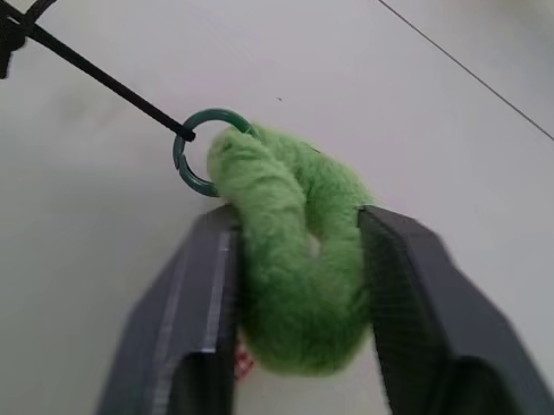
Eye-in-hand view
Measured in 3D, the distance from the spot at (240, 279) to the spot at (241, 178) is 25mm.
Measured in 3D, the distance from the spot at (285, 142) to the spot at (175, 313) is 61mm.
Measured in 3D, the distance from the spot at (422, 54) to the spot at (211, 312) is 236mm.
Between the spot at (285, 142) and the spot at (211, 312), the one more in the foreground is the spot at (211, 312).
